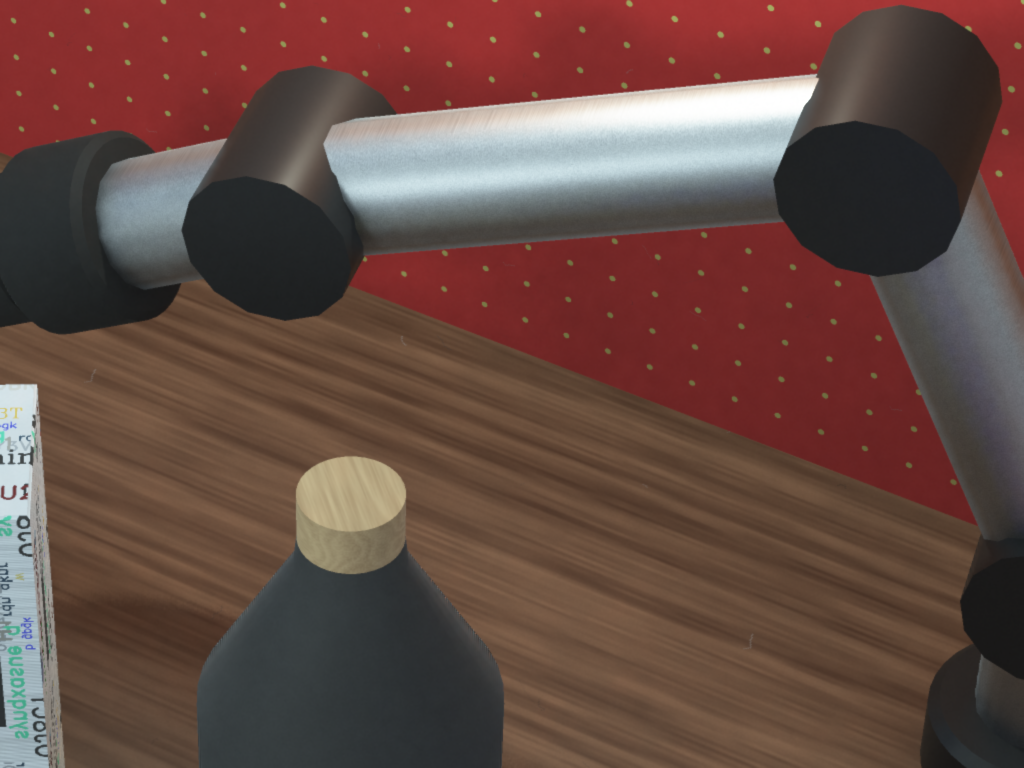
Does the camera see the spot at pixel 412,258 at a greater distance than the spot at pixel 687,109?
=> yes
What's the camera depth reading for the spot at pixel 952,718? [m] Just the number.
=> 1.33
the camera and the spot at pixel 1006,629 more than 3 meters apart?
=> no
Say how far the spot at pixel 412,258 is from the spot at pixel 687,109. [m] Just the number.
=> 0.34
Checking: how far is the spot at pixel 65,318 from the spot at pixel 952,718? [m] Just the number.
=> 0.35
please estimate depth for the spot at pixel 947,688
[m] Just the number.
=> 1.34
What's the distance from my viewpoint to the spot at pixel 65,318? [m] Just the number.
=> 1.31
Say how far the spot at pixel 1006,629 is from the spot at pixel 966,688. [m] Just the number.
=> 0.07
